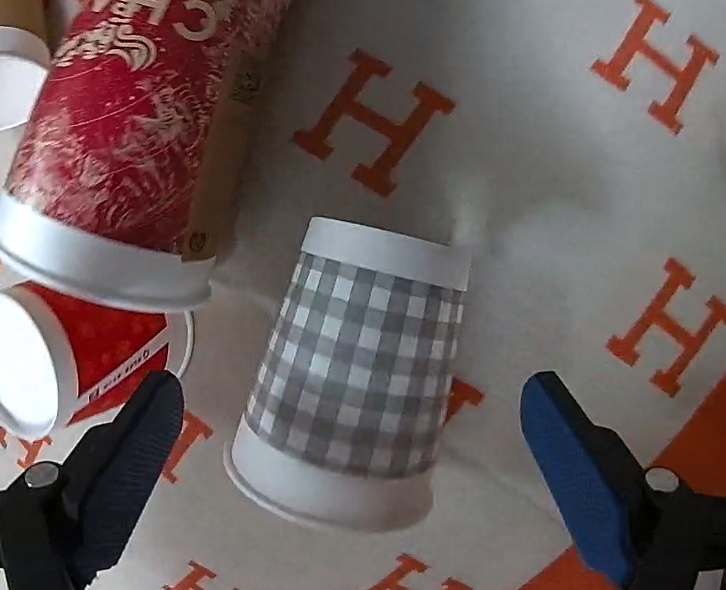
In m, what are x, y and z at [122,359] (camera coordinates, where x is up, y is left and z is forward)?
(-0.025, 0.086, 0.159)

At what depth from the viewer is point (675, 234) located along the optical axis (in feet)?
0.53

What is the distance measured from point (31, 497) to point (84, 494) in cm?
1.0

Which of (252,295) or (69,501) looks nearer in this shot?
(69,501)

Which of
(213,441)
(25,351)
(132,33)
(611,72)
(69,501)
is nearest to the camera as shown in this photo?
(69,501)

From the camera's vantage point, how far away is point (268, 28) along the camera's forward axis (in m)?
0.13

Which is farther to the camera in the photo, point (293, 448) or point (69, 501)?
point (293, 448)

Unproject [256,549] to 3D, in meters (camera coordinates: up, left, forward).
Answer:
(-0.129, 0.052, 0.217)

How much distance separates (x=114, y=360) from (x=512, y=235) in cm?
15.0

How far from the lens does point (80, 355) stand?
0.14 metres

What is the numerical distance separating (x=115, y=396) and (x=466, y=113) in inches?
6.58

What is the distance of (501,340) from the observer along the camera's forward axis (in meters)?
0.18

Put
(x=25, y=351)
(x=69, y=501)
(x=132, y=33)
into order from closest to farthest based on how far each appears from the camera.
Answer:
(x=69, y=501)
(x=132, y=33)
(x=25, y=351)

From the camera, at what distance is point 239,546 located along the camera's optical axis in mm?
218

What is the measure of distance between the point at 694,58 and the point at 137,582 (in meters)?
0.40

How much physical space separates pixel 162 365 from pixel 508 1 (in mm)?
200

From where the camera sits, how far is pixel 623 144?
0.16 meters

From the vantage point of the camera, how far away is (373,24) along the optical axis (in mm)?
165

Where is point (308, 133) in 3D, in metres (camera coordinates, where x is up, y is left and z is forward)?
(0.061, 0.021, 0.177)

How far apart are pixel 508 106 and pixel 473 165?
0.087 feet

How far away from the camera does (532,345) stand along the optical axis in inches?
7.01

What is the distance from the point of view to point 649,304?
0.550 ft

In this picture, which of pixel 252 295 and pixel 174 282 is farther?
pixel 252 295
